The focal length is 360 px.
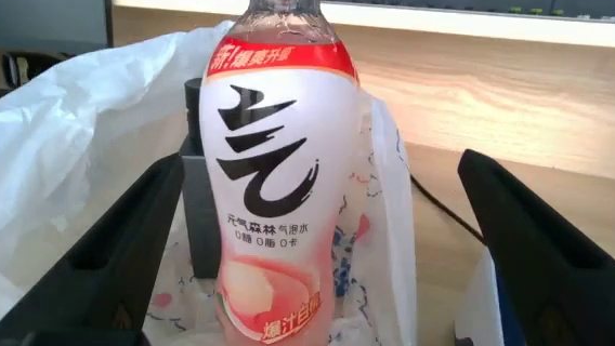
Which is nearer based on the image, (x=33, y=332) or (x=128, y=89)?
(x=33, y=332)

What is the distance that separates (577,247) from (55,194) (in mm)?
207

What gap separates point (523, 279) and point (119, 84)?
0.639 ft

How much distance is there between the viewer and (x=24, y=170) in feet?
0.497

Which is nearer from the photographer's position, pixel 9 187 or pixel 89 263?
pixel 89 263

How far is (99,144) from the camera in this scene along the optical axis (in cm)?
18.8

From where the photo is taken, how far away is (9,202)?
0.147 m

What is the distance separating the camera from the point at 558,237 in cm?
8.5

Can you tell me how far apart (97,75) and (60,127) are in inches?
1.33

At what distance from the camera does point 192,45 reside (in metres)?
0.214

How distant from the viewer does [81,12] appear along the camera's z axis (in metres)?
0.431

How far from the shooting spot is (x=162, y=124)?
0.748 ft

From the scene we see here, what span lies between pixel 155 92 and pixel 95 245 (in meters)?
0.151

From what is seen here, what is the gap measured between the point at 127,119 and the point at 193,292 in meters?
0.114

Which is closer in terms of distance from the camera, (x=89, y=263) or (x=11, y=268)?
(x=89, y=263)

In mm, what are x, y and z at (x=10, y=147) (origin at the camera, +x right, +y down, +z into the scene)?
(-126, -11, 145)

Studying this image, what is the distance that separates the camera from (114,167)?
205 millimetres

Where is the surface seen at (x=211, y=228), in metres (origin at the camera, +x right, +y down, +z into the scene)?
(-0.058, 0.034, 0.210)

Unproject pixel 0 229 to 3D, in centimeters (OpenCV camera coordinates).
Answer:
(-13.1, 2.4, 14.6)

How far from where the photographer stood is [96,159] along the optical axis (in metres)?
0.191

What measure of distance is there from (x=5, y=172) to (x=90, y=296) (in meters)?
0.120
